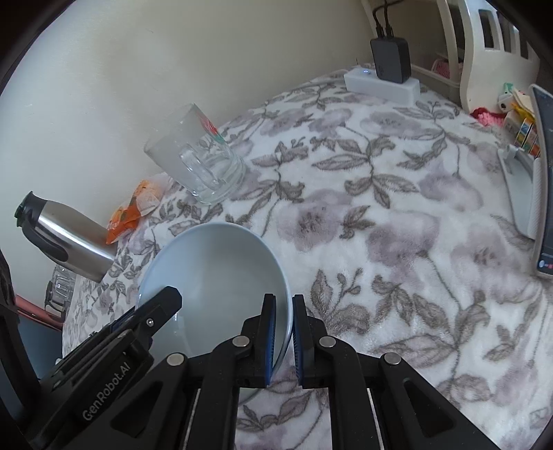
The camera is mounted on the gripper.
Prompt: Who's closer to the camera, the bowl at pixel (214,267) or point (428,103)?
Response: Looks like the bowl at pixel (214,267).

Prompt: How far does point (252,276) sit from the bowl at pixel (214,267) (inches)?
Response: They're about 1.3 inches apart.

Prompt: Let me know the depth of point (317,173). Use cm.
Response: Depth: 21.4 centimeters.

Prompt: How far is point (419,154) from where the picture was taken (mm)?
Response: 172 millimeters or so.

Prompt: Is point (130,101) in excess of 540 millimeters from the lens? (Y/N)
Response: N.

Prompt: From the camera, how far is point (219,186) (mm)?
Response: The depth is 248 millimeters.

